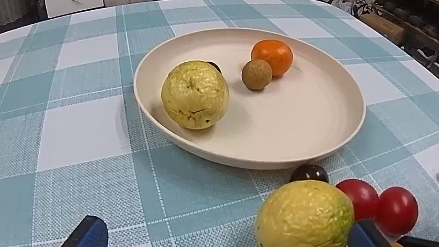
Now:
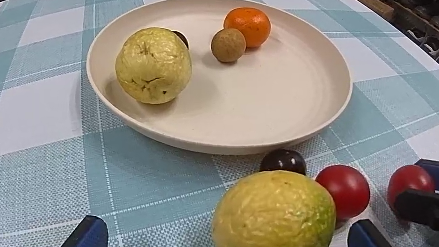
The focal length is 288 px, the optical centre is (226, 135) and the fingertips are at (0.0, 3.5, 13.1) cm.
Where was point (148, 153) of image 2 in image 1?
[193, 169]
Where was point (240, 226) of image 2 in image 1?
[281, 222]
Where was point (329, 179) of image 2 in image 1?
[346, 189]
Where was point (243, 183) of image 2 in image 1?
[281, 190]
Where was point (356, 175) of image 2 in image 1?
[368, 187]
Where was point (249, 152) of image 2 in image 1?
[280, 167]
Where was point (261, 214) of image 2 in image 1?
[298, 212]
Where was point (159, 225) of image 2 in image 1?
[207, 228]
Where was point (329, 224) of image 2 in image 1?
[350, 221]
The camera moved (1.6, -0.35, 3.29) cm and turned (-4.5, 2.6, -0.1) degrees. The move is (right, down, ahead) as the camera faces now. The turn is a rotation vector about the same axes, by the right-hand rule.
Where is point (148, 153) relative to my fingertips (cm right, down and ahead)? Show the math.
In image 1: (193, 169)
Lens distortion: small
Without the rotation = (193, 169) rotated by (4.5, -2.6, 0.1) degrees = (180, 146)
Disparity in x = 180 − 148 = 32 px
Pixels from centre = 180 − 226 = -46 px
Depth = (focal length × move right − pixels from centre × move ahead) / disparity = (288 × 1.6 − (-46) × 3.29) / 32 = (460.8 − (-151.34)) / 32 = 612.14 / 32 = 19.1 cm
Right of the camera = (x − centre x) × depth / focal length = (148 − 226) × 19.1 / 288 = -5.2 cm
Down from the camera = (y − centre y) × depth / focal length = (153 − 135) × 19.1 / 288 = 1.2 cm
Offset = (right, down, depth) − fingertips = (-5.2, 1.2, 19.1) − (0.0, 3.5, 13.1) = (-5.2, -2.3, 6.0) cm
Between the fingers? no
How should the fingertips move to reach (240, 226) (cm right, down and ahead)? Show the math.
In image 1: (281, 222)
Lens distortion: small
Without the rotation = (281, 222) rotated by (4.5, -2.6, 0.1) degrees = (266, 197)
Disparity in y = 197 − 226 = -29 px
Pixels from centre = 197 − 135 = 62 px
Depth = (focal length × move down − pixels from centre × move ahead) / disparity = (288 × (-0.35) − 62 × 3.29) / (-29) = (-100.8 − 203.98) / (-29) = -304.78 / (-29) = 10.5 cm
Right of the camera = (x − centre x) × depth / focal length = (240 − 226) × 10.5 / 288 = 0.5 cm
Down from the camera = (y − centre y) × depth / focal length = (226 − 135) × 10.5 / 288 = 3.3 cm
Offset = (right, down, depth) − fingertips = (0.5, 3.3, 10.5) − (0.0, 3.5, 13.1) = (0.5, -0.2, -2.6) cm
Between the fingers? yes
